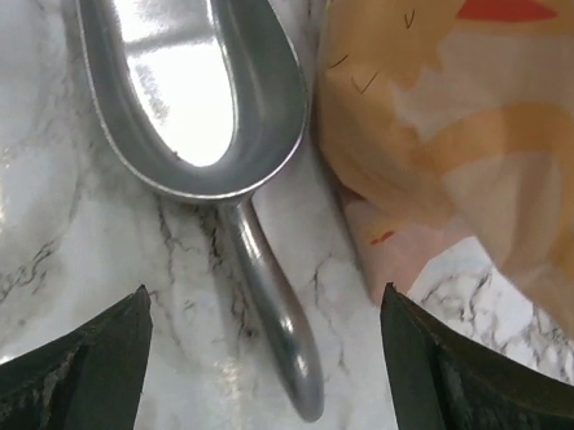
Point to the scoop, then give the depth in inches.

(185, 69), 9.2 inches

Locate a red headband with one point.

Not in frame

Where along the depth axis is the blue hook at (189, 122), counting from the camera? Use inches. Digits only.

Blue hook not visible

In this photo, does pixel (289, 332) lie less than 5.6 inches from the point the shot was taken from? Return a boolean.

False

